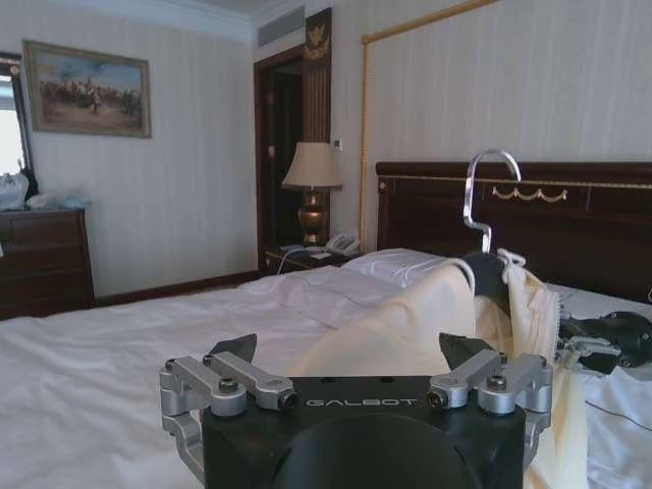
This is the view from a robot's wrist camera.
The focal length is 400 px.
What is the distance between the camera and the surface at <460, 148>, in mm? 2184 mm.
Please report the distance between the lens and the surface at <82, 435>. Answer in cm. 84.0 cm.
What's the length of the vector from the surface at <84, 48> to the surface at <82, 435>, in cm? 317.2 cm.
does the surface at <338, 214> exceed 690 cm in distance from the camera No.
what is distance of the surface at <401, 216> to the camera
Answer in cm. 251.1 cm.
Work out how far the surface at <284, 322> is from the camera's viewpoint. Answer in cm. 150.5 cm.
